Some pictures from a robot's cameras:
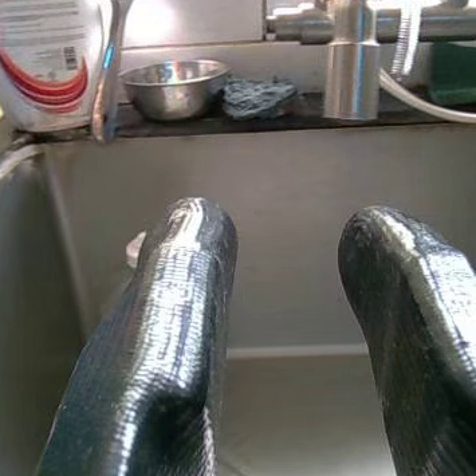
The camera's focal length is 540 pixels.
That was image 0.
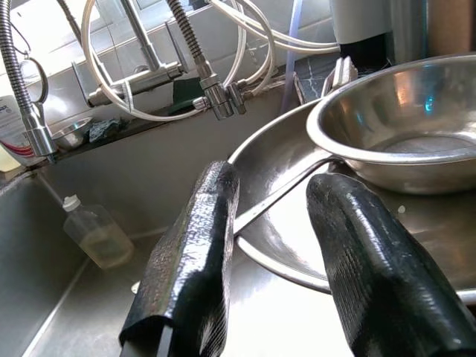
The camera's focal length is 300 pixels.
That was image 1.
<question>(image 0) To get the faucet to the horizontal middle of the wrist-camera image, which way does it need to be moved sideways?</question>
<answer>left</answer>
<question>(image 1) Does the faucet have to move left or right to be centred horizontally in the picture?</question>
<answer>right</answer>
